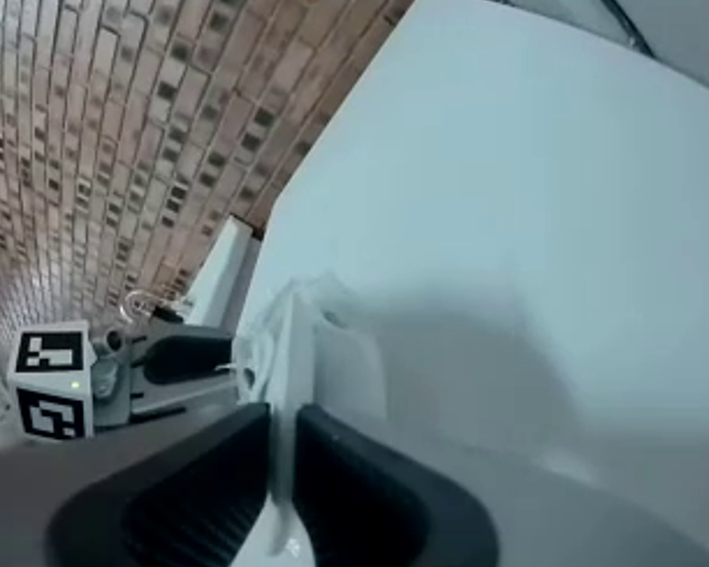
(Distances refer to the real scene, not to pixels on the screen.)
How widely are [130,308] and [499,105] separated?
1.634 meters

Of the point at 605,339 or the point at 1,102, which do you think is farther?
the point at 1,102

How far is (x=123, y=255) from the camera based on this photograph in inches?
44.13

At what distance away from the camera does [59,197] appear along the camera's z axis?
0.904 meters

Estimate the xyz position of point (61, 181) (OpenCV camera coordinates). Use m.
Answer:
(-0.942, -0.311, 0.854)

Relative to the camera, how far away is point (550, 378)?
132mm

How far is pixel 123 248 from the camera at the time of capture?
3.582ft

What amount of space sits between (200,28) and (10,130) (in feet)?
2.490

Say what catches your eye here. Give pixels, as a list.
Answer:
- footwear [300, 341]

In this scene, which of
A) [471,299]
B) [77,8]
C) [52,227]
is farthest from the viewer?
[52,227]

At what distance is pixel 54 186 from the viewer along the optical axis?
0.867 m

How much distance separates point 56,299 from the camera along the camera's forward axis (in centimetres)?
139.7

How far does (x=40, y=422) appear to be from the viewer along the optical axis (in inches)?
7.55

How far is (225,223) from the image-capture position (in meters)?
0.988

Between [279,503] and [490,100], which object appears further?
[490,100]

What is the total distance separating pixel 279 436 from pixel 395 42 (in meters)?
0.630

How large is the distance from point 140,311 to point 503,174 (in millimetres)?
1612

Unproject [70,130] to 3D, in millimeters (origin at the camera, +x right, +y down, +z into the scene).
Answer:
(-792, -418, 721)
